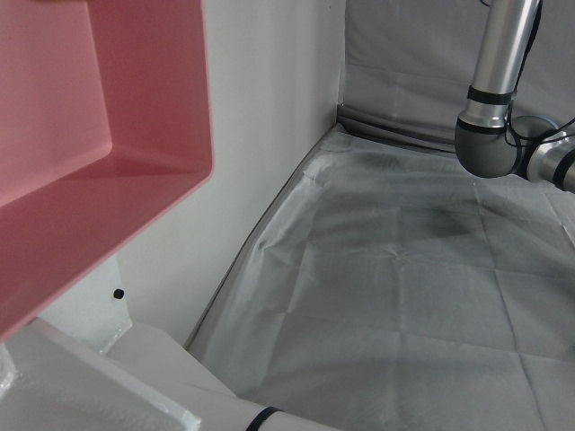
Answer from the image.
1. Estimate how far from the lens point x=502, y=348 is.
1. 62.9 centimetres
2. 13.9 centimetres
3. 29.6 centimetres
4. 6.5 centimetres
1
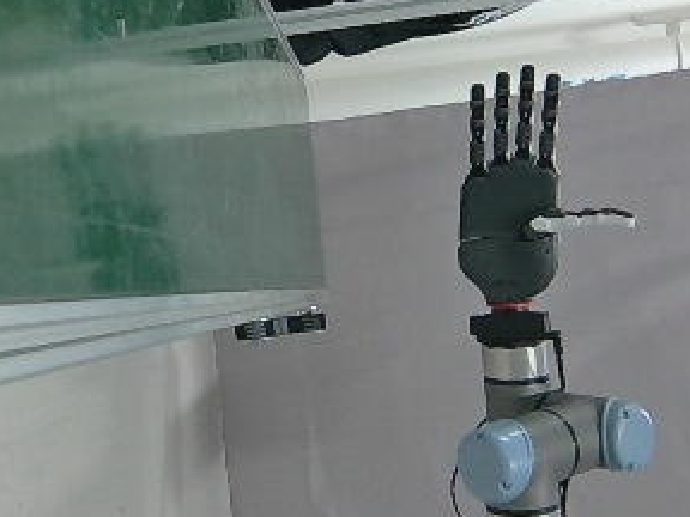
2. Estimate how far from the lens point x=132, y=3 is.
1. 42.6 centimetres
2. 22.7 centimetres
1
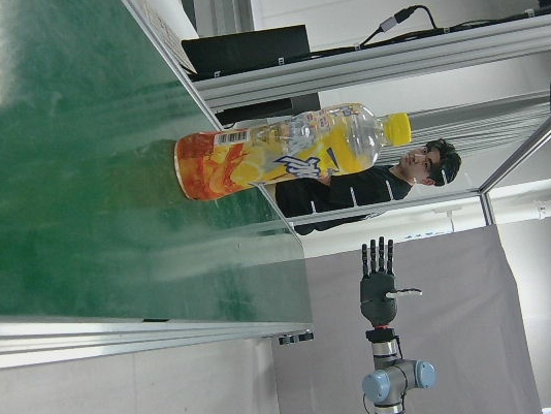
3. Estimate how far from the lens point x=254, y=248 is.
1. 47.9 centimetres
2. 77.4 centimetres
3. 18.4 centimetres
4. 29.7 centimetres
2
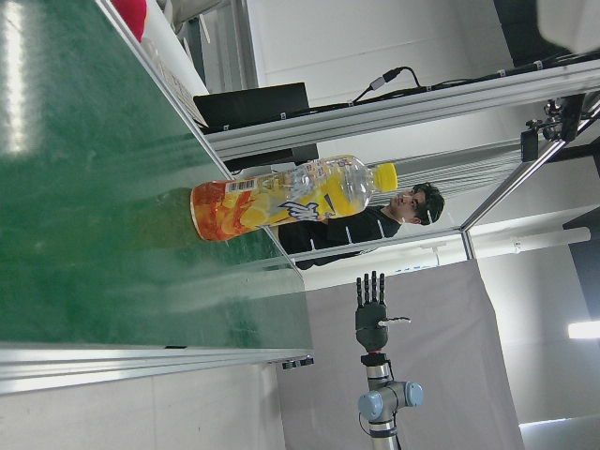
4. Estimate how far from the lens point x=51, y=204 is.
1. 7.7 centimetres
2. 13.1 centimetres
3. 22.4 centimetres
3
